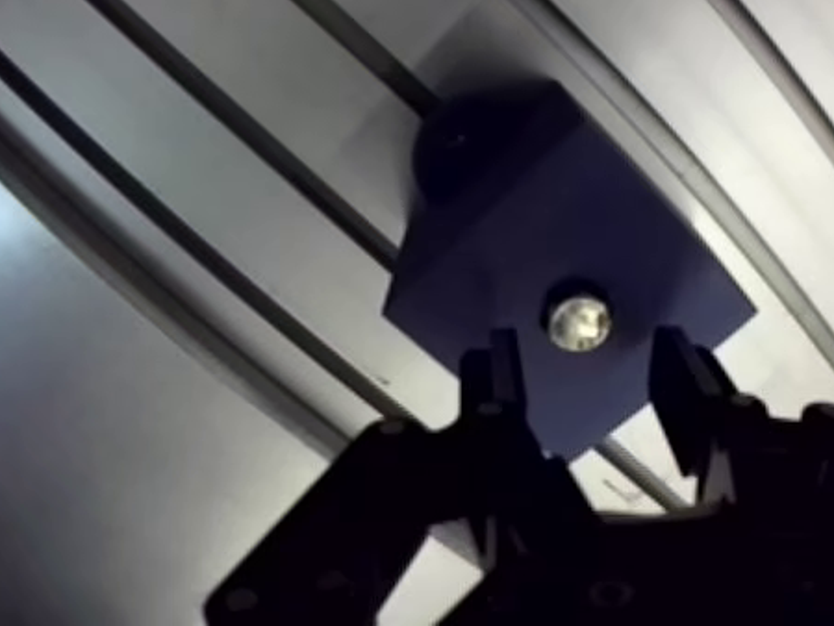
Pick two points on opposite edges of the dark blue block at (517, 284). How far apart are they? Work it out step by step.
Actual size ≈ 7.3 cm
Opposite edges: (435, 360), (640, 172)
Size in the image = √((640 − 435)² + (360 − 172)²) = 278 px
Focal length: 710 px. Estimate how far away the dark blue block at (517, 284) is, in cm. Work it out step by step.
Depth = focal length × actual size ÷ size in the image = 710 × 7.3 ÷ 278 = 18.6 cm
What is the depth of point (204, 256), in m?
0.27
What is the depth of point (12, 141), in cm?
24.3
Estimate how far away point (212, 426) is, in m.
0.28
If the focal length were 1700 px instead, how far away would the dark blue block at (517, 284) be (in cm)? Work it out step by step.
Depth = focal length × actual size ÷ size in the image = 1700 × 7.3 ÷ 278 = 44.6 cm
